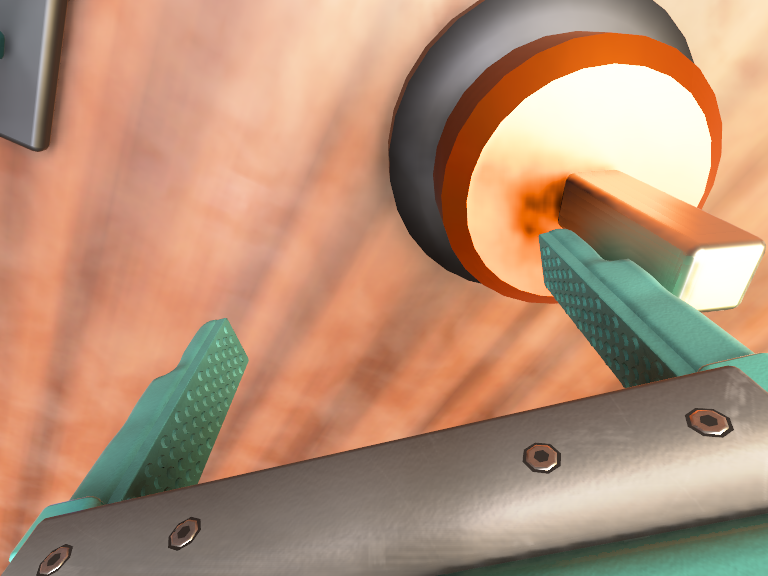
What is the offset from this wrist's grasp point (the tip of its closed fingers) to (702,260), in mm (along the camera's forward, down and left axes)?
(-55, -11, -72)

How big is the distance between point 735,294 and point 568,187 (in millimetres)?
58

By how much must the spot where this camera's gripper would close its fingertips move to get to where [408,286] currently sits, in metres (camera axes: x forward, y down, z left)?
(0.094, -0.005, -0.014)

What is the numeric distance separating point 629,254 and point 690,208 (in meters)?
0.019

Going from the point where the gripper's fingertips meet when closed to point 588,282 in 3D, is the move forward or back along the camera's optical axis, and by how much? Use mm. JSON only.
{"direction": "back", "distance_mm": 42}

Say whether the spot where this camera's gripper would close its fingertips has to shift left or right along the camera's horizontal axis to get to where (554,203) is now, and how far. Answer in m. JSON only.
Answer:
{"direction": "right", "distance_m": 0.061}

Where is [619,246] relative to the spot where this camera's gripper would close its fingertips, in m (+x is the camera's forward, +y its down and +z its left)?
(-0.031, -0.016, -0.066)

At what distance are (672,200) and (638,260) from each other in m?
0.022

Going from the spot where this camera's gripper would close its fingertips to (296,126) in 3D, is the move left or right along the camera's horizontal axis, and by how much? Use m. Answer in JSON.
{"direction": "left", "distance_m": 0.041}

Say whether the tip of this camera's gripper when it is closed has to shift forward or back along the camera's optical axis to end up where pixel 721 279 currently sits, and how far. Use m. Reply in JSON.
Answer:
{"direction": "back", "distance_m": 0.051}

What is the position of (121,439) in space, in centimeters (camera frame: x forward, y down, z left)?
(10.6, 3.7, 6.4)

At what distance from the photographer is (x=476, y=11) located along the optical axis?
16.4 cm

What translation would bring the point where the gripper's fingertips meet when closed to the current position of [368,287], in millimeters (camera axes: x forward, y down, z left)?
(94, -5, 9)

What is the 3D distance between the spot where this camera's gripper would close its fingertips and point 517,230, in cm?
5.6

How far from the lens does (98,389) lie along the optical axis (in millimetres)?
283

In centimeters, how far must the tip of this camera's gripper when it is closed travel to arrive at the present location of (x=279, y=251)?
10.1

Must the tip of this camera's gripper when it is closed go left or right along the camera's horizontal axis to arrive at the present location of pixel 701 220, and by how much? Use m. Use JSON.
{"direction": "right", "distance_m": 0.080}

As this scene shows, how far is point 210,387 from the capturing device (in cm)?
13.1

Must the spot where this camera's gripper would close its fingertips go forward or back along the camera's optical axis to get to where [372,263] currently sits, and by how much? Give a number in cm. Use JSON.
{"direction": "forward", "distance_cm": 8.6}

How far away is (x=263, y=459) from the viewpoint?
32.4 cm
